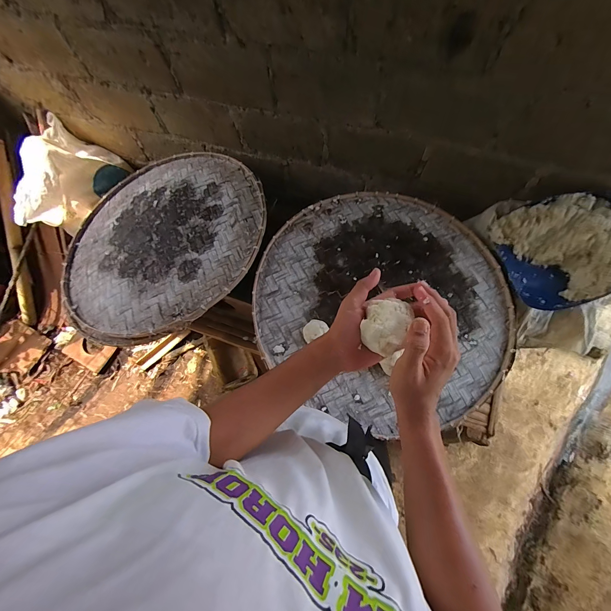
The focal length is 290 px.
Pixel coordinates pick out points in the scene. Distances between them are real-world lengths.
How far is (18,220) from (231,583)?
4.482ft

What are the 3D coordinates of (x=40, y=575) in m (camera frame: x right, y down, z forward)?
(-0.130, 0.132, 0.142)

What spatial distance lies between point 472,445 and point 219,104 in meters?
1.664

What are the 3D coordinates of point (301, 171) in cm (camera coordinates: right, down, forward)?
(-1.6, -50.7, 109.7)

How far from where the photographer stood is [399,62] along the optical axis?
0.686 meters

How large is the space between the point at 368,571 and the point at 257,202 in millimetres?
927

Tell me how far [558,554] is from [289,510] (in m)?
1.713

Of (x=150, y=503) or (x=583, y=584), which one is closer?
(x=150, y=503)

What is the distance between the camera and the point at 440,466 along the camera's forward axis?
0.329 meters

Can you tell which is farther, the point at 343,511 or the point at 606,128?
the point at 606,128

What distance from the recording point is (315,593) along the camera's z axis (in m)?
0.181

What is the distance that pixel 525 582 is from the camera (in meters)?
1.224

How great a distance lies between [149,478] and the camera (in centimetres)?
21.8

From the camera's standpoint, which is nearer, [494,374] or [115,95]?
[494,374]

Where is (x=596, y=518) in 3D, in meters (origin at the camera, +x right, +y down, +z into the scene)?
(1.223, 0.895, 1.218)

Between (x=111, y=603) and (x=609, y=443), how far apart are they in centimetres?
200.5

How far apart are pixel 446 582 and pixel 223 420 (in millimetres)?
288

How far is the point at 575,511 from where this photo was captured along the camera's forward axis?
1.261 meters

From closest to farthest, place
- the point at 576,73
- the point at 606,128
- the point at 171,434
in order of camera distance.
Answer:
the point at 171,434 → the point at 576,73 → the point at 606,128

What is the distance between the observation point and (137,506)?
0.191 m

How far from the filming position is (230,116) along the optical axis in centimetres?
95.3

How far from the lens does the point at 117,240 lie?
971 millimetres

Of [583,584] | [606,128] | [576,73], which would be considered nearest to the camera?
[576,73]
